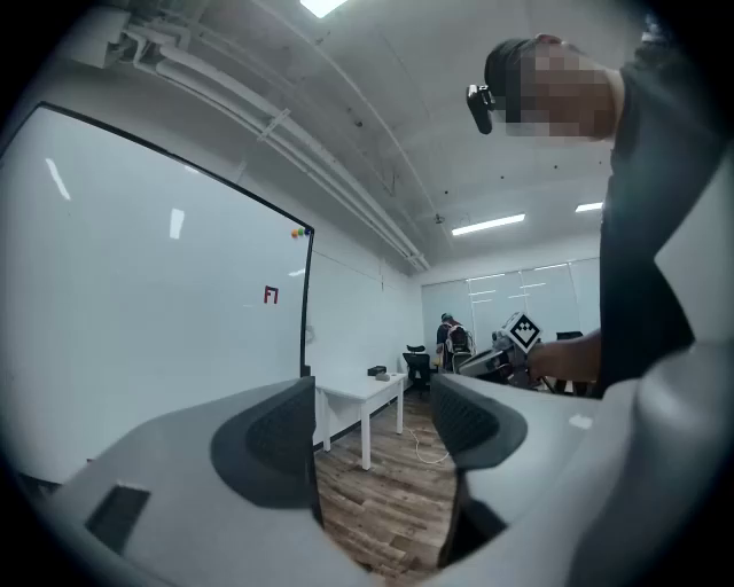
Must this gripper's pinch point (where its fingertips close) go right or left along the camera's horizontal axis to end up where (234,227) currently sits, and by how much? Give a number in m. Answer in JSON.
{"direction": "left", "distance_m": 0.431}

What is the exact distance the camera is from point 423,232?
377.8 centimetres

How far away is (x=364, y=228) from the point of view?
2.862m

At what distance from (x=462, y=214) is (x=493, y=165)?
1252 mm

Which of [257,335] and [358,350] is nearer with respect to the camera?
[257,335]

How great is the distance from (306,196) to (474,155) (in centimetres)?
254.6

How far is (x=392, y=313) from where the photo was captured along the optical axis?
3.189m

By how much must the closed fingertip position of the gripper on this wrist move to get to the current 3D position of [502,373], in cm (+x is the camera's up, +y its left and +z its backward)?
(-12.7, -29.1, -19.9)

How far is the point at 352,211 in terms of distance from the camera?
2029 millimetres

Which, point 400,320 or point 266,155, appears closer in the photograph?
point 266,155

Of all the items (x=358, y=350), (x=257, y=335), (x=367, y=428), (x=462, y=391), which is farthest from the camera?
(x=358, y=350)

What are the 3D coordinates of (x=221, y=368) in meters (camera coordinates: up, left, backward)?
(-0.210, 0.405, -0.369)

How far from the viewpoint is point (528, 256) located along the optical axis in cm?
285.6

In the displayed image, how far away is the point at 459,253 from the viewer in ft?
11.893

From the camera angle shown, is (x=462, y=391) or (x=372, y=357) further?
(x=372, y=357)

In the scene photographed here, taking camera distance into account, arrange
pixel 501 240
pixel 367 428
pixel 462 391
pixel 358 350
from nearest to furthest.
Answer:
pixel 462 391 < pixel 367 428 < pixel 358 350 < pixel 501 240

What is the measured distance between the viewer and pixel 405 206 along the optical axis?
9.971 ft

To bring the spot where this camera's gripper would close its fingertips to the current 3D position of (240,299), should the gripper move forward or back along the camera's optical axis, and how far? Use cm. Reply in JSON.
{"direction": "forward", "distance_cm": 33.9}

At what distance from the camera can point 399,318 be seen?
11.101ft

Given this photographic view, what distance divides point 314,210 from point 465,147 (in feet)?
7.720

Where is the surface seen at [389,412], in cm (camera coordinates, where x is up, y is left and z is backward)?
(-190.0, -32.4, -241.9)

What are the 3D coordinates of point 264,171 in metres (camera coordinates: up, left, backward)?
(1.308, 1.123, -1.467)

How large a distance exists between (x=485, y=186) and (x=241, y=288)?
3.769m

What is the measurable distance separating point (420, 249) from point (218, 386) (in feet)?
13.292

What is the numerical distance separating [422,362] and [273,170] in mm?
3613

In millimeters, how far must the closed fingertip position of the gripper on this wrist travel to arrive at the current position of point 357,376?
2075

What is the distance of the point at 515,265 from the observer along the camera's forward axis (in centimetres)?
297.6
